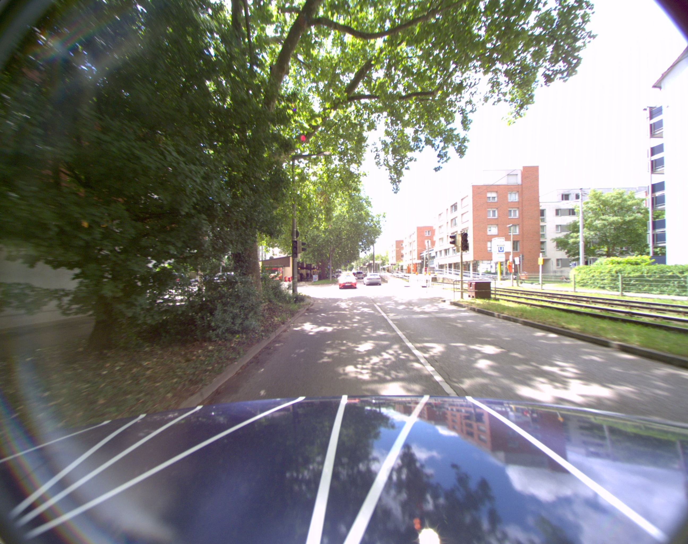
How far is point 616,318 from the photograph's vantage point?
800 cm

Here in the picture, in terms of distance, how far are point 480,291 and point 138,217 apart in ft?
39.4

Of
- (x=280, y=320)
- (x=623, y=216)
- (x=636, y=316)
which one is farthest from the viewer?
(x=623, y=216)

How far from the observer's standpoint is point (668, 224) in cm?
1628

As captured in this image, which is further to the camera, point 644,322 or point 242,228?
point 644,322

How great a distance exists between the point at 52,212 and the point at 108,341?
285 cm

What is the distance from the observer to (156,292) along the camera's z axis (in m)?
3.90

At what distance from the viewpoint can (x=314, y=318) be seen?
8.97m

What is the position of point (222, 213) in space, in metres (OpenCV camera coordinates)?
(-2.08, -1.04, 4.09)

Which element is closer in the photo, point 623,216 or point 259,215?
point 259,215

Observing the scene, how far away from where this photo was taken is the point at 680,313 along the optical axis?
27.8ft

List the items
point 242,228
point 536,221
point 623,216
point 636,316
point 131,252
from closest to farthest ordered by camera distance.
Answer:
point 131,252, point 242,228, point 636,316, point 623,216, point 536,221

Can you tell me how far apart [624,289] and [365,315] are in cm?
1583

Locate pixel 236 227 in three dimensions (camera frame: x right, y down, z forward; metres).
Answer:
(-1.84, -0.79, 4.09)

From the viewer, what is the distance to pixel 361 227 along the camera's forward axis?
37.0 meters

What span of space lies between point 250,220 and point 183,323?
244 cm

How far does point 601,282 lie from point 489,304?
36.7ft

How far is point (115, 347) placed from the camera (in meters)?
4.73

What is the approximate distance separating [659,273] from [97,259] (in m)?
20.8

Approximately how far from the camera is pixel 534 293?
16.0m

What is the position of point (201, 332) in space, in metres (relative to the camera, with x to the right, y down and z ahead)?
(-2.93, 1.18, 4.94)

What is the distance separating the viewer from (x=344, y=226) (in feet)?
140

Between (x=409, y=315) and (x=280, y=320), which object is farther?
(x=409, y=315)
